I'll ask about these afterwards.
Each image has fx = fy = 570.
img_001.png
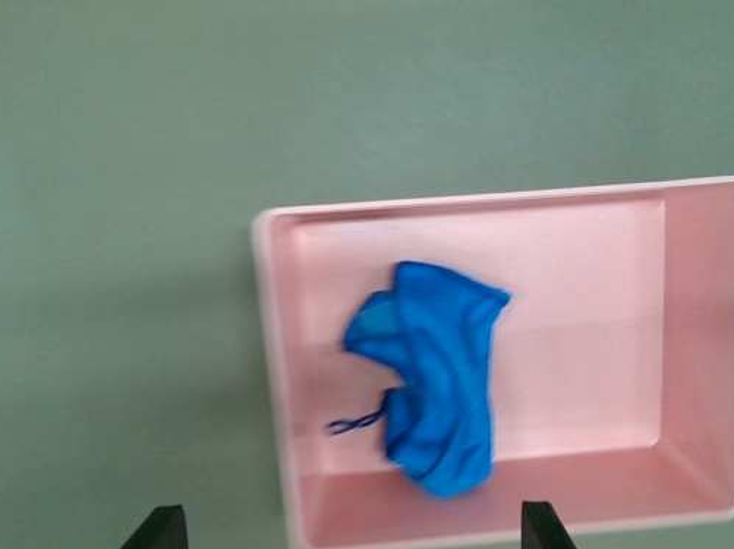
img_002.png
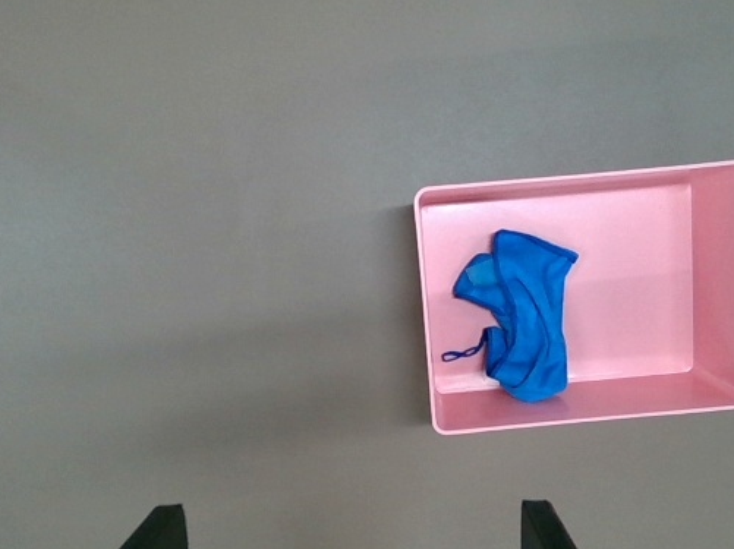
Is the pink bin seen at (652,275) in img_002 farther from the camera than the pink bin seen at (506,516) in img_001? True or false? true
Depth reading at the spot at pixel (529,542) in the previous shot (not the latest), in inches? roughly 5.3 in
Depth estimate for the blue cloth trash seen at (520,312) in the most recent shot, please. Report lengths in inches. roughly 23.5 in
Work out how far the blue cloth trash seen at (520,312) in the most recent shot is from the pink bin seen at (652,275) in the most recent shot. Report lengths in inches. roughly 6.4 in
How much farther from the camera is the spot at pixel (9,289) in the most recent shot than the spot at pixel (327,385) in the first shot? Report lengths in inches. 7.4 in
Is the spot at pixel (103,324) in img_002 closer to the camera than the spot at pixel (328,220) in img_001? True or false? false
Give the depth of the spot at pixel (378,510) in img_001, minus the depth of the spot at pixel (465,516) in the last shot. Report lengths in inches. -9.1 in
